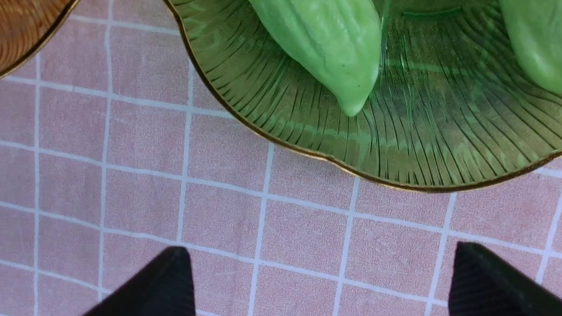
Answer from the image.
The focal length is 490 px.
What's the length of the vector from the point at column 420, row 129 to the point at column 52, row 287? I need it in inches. About 9.4 inches
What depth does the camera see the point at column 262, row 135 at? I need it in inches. About 8.6 inches
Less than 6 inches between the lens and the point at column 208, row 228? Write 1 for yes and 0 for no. 0
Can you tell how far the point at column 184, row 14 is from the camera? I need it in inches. About 8.7 inches
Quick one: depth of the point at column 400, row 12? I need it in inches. About 9.1 inches
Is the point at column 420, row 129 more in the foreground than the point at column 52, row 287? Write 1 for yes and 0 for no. 1
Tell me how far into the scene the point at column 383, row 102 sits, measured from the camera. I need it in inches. About 9.3 inches
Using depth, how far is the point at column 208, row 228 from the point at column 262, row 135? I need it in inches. About 3.4 inches
